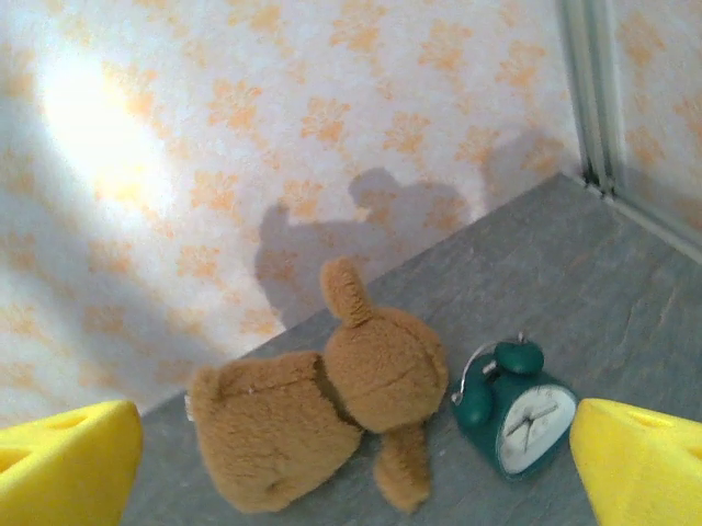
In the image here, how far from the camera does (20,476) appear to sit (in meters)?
0.063

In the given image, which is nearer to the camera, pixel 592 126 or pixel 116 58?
pixel 116 58

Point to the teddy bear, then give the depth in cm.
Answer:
(318, 416), 37.3 cm

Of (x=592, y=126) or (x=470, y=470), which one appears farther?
(x=592, y=126)

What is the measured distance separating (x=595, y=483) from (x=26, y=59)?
47.8 centimetres

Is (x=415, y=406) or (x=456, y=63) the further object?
(x=456, y=63)

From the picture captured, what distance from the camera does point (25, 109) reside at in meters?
0.380

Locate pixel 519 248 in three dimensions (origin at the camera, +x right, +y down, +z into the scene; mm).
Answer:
(194, -13, 506)

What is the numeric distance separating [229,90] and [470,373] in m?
0.338

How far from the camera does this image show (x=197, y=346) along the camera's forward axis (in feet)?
1.906

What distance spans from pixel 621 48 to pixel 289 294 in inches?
18.23

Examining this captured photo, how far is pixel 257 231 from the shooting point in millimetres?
507

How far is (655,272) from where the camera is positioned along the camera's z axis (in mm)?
408

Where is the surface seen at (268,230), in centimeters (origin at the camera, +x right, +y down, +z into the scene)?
(-10.3, -3.4, 50.9)

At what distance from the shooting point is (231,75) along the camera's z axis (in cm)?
40.6

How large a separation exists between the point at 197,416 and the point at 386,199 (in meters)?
0.315

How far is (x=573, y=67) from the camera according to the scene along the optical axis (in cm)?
47.5

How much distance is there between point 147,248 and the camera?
0.484 meters
